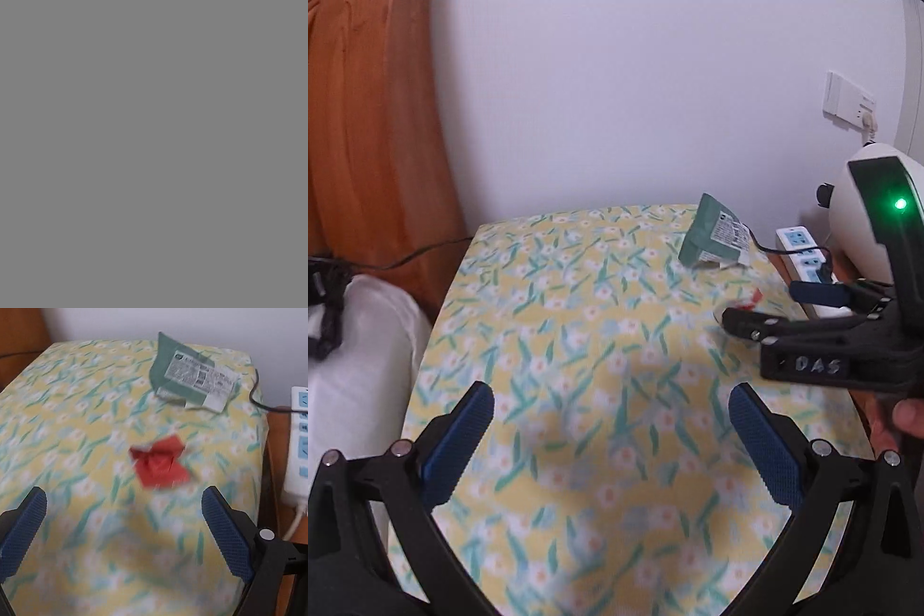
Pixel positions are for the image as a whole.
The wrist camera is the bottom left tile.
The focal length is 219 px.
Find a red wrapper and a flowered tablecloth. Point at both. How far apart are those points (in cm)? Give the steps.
Red wrapper: at (159, 463), depth: about 18.7 cm
Flowered tablecloth: at (88, 516), depth: about 18.0 cm
Difference in the image plane: about 7.8 cm
Depth difference = 18.7 - 18.0 = 0.7 cm
Distance = sqrt(difference in the image plane^2 + depth difference^2) = sqrt(7.8^2 + 0.7^2) = 7.8 cm
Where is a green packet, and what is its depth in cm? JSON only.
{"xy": [189, 374], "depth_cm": 20.5}
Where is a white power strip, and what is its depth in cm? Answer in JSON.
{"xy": [306, 442], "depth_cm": 19.6}
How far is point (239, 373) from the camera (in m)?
0.28
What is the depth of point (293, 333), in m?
0.27
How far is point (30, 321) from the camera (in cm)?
38.6
